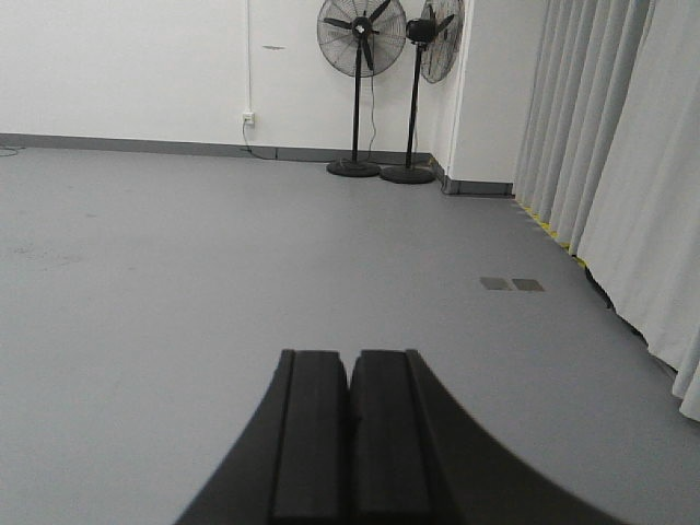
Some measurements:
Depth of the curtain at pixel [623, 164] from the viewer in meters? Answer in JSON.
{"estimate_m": 2.07}
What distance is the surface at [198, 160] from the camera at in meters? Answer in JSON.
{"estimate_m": 3.95}
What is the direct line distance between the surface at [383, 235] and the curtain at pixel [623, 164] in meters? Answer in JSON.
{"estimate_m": 1.12}
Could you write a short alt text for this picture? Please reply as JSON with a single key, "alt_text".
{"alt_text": "A mostly empty room with a smooth grey floor, two black pedestal fans by a white wall, a long white curtain on the right, and dark gripper fingers in the foreground."}
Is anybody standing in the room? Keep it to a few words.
No, nobody is visible.
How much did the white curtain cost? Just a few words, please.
Can't tell from a photo.
